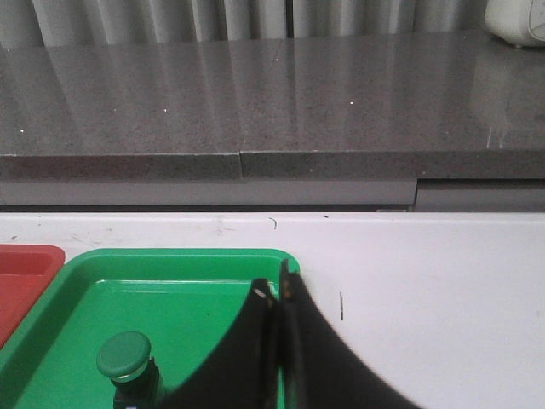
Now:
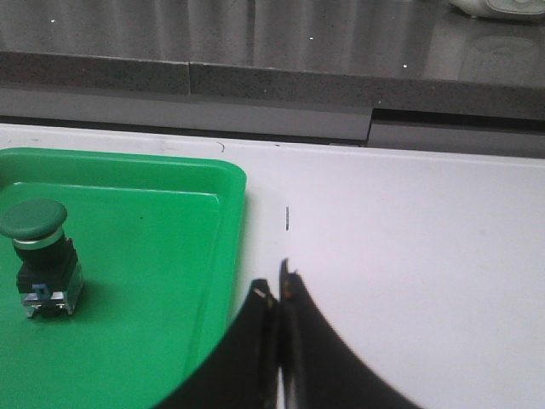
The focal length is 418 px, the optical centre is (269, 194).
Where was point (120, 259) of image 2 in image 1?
[193, 362]
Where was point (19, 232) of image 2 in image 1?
[115, 370]
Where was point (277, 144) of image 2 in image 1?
[326, 215]
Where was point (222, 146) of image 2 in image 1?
[274, 223]
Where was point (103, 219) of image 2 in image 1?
[175, 316]
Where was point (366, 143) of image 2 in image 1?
[413, 207]
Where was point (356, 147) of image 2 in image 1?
[403, 213]
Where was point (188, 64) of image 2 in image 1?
[239, 153]
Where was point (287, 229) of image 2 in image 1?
[342, 319]
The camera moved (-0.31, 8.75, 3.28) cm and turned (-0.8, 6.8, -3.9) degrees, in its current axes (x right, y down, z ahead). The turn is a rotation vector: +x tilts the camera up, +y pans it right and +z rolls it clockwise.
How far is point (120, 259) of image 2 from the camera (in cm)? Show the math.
In image 1: (193, 362)
Lens distortion: small
Without the rotation = (193, 362) rotated by (0.8, -6.8, 3.9) degrees = (129, 353)
Parallax in y = 353 - 259 = 94 px
Pixels from centre = 353 - 194 = 159 px
Depth = (focal length * move down - pixels from centre * move ahead) / parallax = (418 * 8.75 - 159 * 3.28) / 94 = (3657.5 - 521.52) / 94 = 3135.98 / 94 = 33.4 cm
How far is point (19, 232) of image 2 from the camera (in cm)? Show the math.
In image 1: (115, 370)
Lens distortion: small
Without the rotation = (115, 370) rotated by (0.8, -6.8, 3.9) degrees = (45, 359)
Parallax in y = 359 - 232 = 127 px
Pixels from centre = 359 - 194 = 165 px
Depth = (focal length * move down - pixels from centre * move ahead) / parallax = (418 * 8.75 - 165 * 3.28) / 127 = (3657.5 - 541.2) / 127 = 3116.3 / 127 = 24.5 cm
